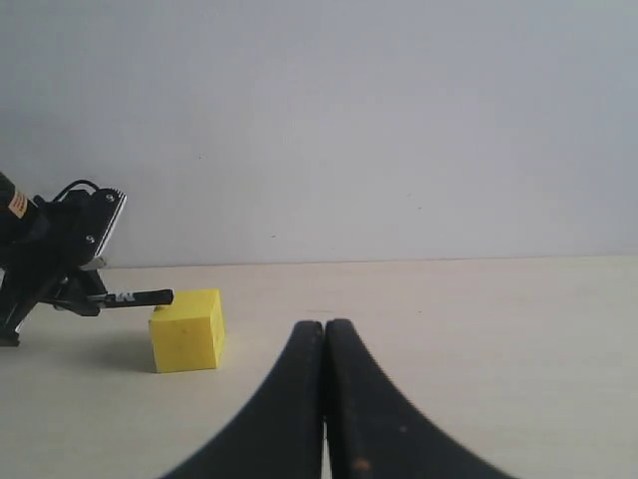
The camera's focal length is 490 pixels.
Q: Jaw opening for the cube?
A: about 7.2 cm
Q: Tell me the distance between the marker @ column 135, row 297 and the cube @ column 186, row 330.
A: about 5.8 cm
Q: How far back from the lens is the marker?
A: about 45.6 cm
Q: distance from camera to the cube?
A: about 45.0 cm
